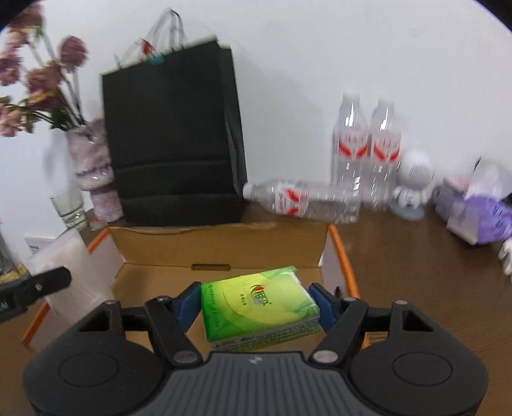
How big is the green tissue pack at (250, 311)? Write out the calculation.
Physical size ≈ 5.7 cm
Opposite edges: (204, 322), (312, 298)
Size in pixels = √((312 − 204)² + (322 − 298)²) = 111 px
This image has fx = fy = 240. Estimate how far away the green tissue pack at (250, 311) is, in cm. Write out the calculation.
Depth = focal length × physical size ÷ size in pixels = 240 × 5.7 ÷ 111 = 12.3 cm
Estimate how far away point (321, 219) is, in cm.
42.4
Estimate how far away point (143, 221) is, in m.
0.457
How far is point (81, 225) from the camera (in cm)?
48.0
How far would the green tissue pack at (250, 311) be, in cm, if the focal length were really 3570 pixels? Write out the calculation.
Depth = focal length × physical size ÷ size in pixels = 3570 × 5.7 ÷ 111 = 183.3 cm
